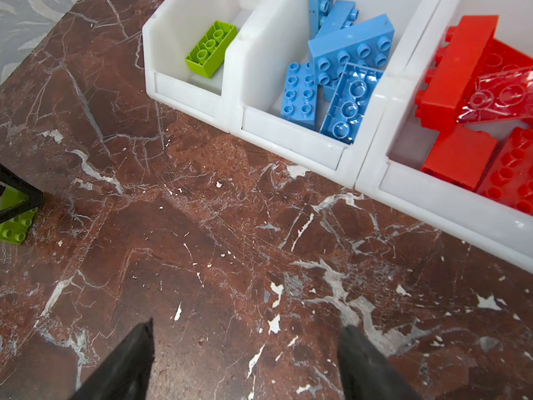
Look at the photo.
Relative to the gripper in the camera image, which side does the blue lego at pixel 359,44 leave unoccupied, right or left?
left
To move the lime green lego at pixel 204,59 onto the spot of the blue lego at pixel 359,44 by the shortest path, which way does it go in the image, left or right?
right
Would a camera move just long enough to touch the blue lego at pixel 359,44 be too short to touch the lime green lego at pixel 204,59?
yes
